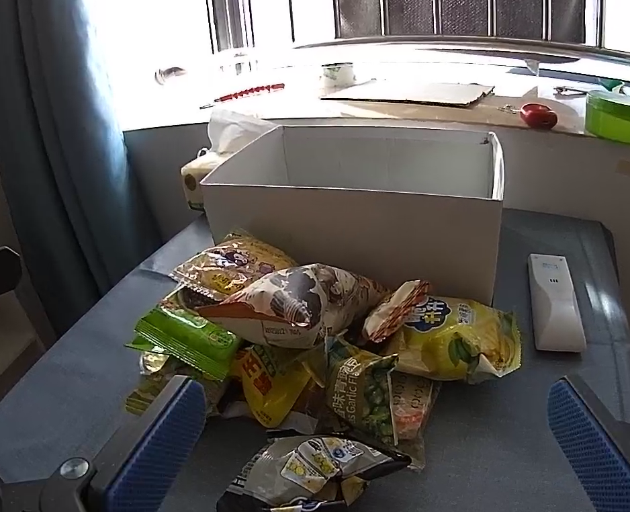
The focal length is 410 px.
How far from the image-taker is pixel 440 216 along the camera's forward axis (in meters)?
0.32

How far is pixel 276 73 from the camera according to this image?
3.589 feet

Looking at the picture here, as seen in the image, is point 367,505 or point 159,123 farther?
point 159,123

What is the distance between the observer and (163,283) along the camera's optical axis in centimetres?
47.5

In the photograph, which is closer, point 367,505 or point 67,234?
point 367,505

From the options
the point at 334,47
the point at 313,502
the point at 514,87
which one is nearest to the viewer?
the point at 313,502

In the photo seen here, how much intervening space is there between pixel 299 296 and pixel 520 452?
0.599 ft

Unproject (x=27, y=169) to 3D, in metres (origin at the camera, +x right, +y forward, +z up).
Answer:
(-0.591, 0.678, 0.172)

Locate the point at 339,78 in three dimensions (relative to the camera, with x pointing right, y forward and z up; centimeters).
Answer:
(4.3, 81.3, 37.1)

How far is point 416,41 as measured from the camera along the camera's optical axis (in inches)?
33.58

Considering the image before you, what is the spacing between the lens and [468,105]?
22.90 inches

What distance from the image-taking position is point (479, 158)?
0.47 m

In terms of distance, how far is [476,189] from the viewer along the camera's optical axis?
19.21 inches

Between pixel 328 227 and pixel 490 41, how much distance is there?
72.2 cm

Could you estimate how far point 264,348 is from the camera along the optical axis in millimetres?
296

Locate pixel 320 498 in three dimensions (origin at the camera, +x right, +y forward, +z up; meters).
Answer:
(-0.001, 0.196, -0.131)

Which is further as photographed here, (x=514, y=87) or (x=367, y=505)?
(x=514, y=87)

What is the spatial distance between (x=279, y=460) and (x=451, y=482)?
0.373 ft

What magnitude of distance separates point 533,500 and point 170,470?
22.8cm

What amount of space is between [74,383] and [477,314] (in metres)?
0.38

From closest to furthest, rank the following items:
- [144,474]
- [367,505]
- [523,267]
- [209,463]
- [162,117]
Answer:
[144,474] → [367,505] → [209,463] → [523,267] → [162,117]

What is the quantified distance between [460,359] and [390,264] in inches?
4.55

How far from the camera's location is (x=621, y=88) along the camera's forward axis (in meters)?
0.58
